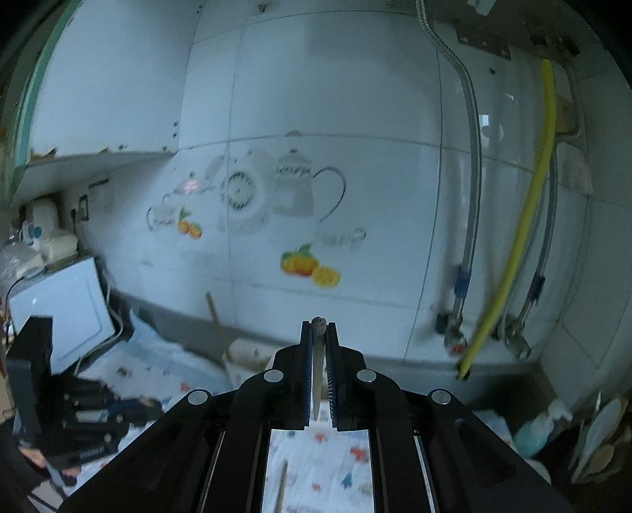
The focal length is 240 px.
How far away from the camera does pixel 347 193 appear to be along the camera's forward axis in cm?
33.4

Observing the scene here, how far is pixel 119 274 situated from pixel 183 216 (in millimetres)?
355

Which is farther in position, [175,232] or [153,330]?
[153,330]

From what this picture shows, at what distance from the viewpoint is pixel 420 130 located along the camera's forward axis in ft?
0.912

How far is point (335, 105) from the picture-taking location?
294 millimetres

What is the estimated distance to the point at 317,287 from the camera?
15.54 inches

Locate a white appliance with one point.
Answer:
(59, 312)

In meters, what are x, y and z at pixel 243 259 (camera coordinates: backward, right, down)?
(-0.412, -0.124, -0.015)

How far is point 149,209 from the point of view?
1.423 feet

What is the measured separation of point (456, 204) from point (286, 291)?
0.305 m

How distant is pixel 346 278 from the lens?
1.238 feet

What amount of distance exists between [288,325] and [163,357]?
350mm

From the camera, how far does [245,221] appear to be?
0.387 meters

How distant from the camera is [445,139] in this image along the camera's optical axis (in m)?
0.272

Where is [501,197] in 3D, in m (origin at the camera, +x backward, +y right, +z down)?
(-0.273, 0.279, -0.107)

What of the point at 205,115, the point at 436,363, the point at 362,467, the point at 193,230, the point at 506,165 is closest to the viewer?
the point at 506,165

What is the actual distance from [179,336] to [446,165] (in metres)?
0.638

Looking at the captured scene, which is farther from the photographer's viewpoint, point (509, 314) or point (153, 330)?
point (153, 330)
